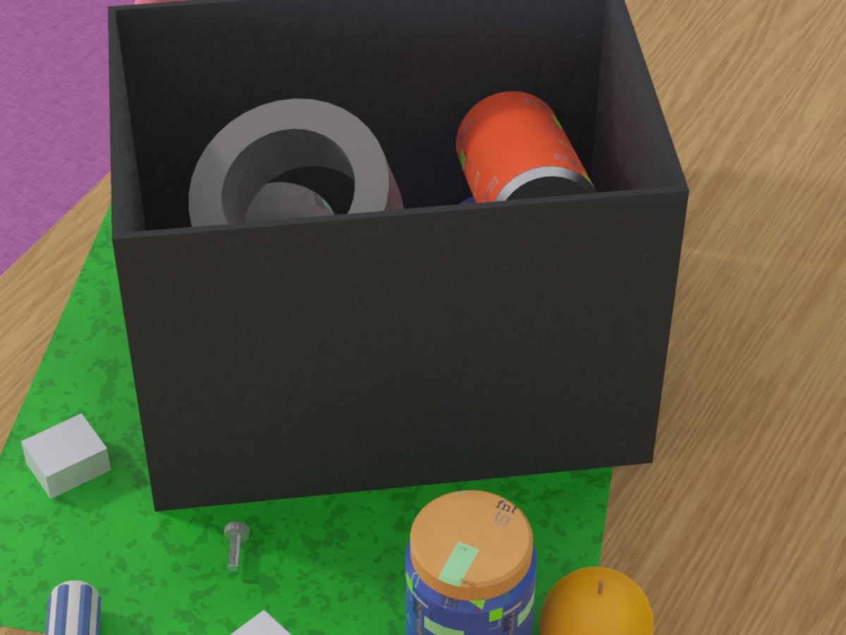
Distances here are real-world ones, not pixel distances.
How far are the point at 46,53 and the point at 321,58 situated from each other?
4.462 ft

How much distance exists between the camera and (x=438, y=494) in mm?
1130

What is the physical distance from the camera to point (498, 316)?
1040mm

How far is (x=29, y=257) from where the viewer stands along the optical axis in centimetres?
127.4

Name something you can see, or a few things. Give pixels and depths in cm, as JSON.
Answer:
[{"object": "jar", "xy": [470, 568], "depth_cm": 96.1}, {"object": "block", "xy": [65, 456], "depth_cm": 112.4}]

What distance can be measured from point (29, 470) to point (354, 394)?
21.7cm

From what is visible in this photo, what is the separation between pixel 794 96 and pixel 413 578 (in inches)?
22.95

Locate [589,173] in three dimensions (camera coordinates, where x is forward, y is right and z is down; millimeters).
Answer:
(1238, 109, -94)

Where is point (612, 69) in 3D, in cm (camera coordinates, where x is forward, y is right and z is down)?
(113.8, 11.4, -14.9)

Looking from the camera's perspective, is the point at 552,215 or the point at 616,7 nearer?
the point at 552,215

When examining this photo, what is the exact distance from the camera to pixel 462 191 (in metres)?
1.235

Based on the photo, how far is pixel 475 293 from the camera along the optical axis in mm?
1025

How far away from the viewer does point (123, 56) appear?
1125mm

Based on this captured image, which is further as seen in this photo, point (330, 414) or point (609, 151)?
point (609, 151)

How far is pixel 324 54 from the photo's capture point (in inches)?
44.97

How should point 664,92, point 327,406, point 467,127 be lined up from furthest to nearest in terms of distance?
point 664,92 > point 467,127 > point 327,406

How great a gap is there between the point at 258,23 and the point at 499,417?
272mm

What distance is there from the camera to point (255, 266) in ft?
3.247
